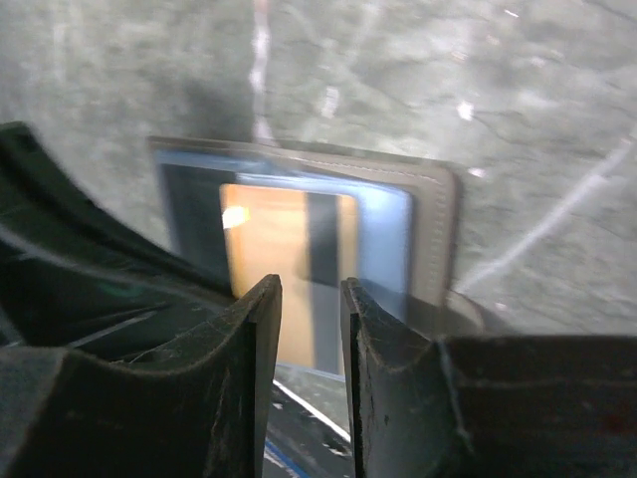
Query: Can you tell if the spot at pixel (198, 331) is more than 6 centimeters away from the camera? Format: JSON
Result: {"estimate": true}
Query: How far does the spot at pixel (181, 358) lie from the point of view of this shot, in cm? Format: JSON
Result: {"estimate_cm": 7.5}
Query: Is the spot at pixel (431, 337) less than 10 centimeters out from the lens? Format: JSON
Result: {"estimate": false}
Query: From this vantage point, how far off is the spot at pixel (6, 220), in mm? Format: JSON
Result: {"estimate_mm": 126}
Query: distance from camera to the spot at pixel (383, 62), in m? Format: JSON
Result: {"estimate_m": 0.121}
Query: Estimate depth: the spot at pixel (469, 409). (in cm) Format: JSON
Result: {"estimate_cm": 3.0}
